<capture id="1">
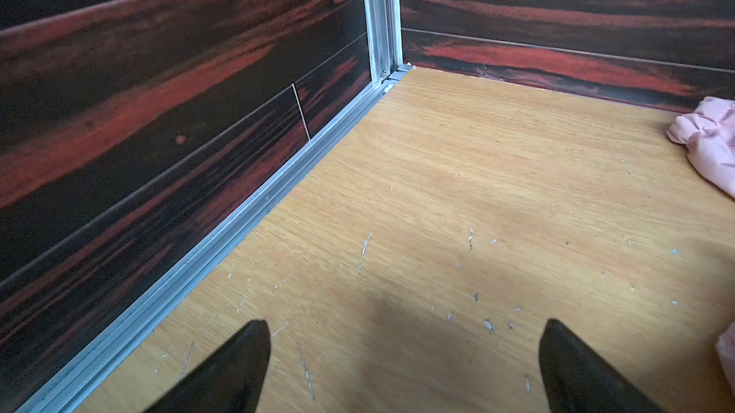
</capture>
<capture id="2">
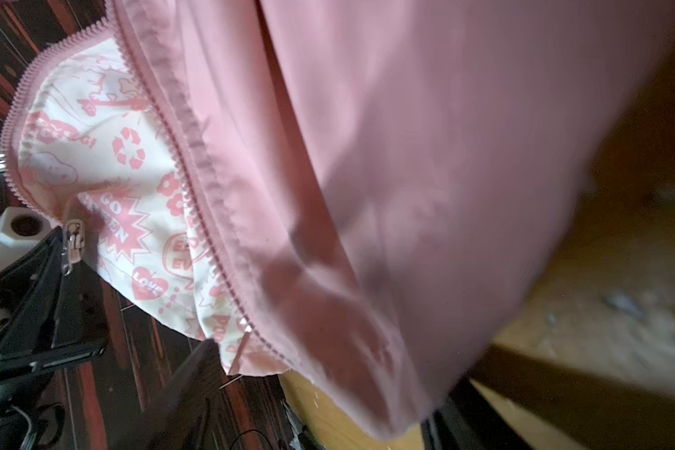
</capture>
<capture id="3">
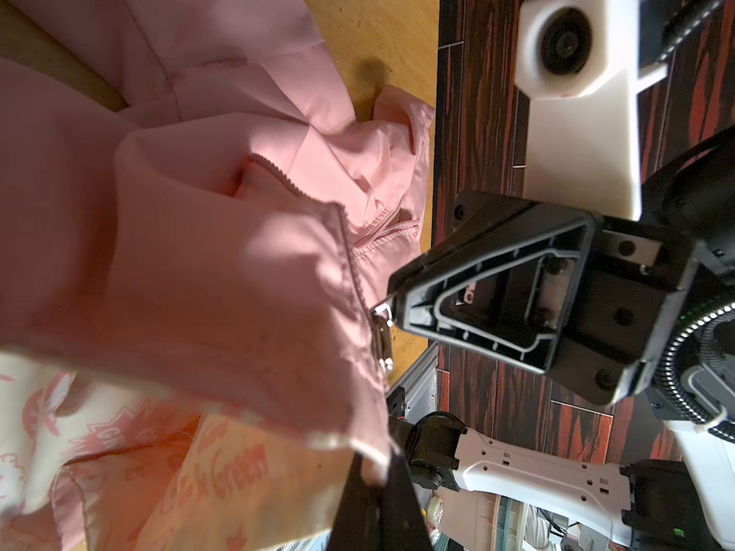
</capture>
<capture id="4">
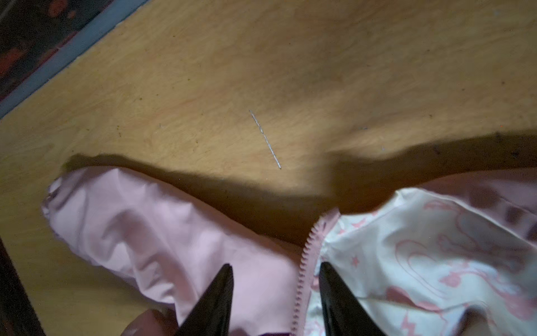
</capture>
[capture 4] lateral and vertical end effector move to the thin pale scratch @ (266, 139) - Left by 0.005 m, up by 0.034 m
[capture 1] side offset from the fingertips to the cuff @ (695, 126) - Right by 0.290 m
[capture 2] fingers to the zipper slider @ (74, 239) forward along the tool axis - 0.104 m
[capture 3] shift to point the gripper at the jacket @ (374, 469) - Right by 0.000 m, up by 0.016 m
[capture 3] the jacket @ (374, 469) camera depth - 0.077 m
